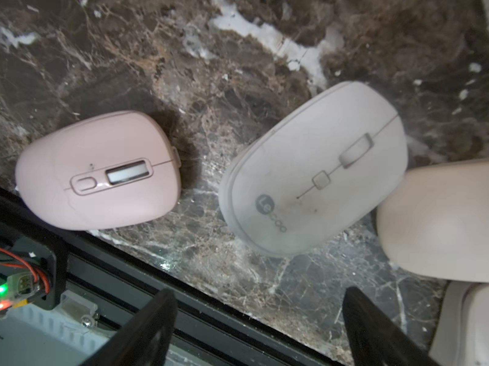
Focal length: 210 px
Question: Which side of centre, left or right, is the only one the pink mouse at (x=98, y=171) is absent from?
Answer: right

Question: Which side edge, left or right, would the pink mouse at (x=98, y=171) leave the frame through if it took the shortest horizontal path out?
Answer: left

